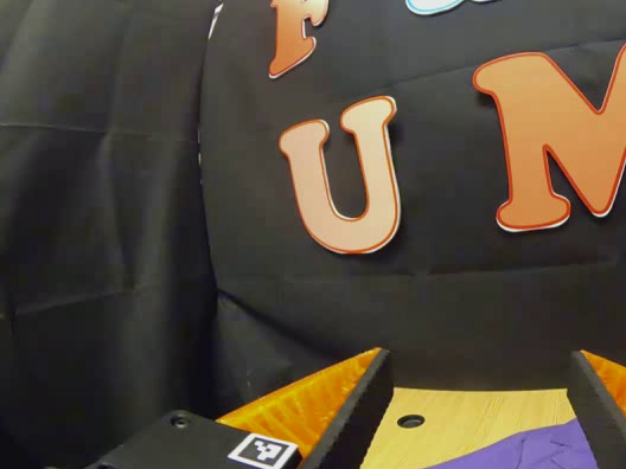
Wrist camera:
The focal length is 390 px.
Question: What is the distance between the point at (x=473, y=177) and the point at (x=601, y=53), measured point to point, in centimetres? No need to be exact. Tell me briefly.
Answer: The real-world distance between the point at (x=473, y=177) and the point at (x=601, y=53) is approximately 33 centimetres.

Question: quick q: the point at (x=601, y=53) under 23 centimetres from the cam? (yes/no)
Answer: no

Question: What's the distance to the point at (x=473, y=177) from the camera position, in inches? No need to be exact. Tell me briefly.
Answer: The camera sees the point at (x=473, y=177) at a depth of 24 inches.

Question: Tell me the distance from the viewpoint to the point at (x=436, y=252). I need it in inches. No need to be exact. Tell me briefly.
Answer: The point at (x=436, y=252) sits 27 inches from the camera.

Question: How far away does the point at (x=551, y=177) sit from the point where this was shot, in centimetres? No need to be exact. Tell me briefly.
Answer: The point at (x=551, y=177) lies at roughly 51 centimetres from the camera.

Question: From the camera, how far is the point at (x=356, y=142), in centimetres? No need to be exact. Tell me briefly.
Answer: The point at (x=356, y=142) has a depth from the camera of 77 centimetres.

